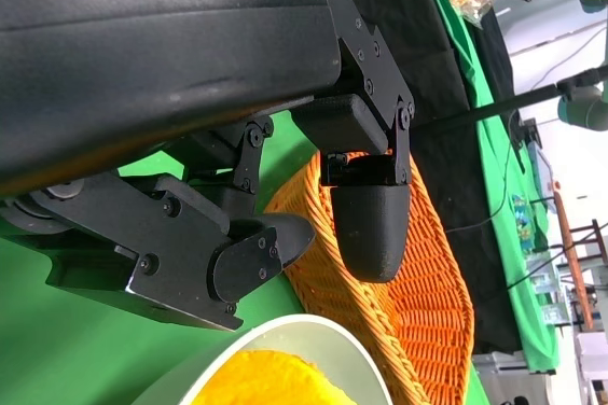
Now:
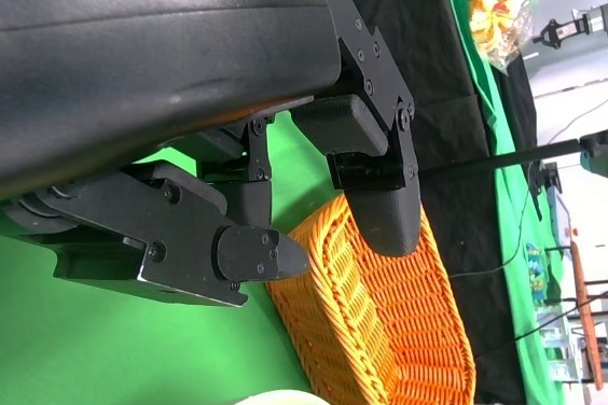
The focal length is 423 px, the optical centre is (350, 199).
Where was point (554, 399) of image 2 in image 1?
[548, 341]
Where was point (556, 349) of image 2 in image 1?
[547, 294]
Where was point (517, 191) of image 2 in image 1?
[500, 143]
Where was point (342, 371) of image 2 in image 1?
[347, 310]
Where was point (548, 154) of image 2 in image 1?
[526, 103]
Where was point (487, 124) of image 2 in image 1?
[466, 78]
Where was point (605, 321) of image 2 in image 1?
[591, 267]
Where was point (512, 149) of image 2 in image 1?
[491, 100]
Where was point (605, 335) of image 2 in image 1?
[591, 281]
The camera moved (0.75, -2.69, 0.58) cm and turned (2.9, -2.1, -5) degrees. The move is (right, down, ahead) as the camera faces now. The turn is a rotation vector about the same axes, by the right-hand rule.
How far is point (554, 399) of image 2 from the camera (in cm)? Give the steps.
Same point in image 1: (548, 341)
Lens distortion: small
Corrected for the turn = (548, 341) rotated by (-2.9, 2.1, 5) degrees = (557, 386)
Disparity in y = 386 − 399 = -13 px
Pixels from centre = 386 − 199 = 187 px
Depth = (focal length × move down − pixels from centre × move ahead) / disparity = (423 × (-2.69) − 187 × 0.58) / (-13) = (-1137.87 − 108.46) / (-13) = -1246.33 / (-13) = 95.9 cm
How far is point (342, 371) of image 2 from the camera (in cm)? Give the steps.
Same point in image 1: (347, 310)
Lens distortion: small
Corrected for the turn = (347, 310) rotated by (-2.9, 2.1, 5) degrees = (352, 333)
Disparity in y = 333 − 371 = -38 px
Pixels from centre = 333 − 199 = 134 px
Depth = (focal length × move down − pixels from centre × move ahead) / disparity = (423 × (-2.69) − 134 × 0.58) / (-38) = (-1137.87 − 77.72) / (-38) = -1215.59 / (-38) = 32.0 cm
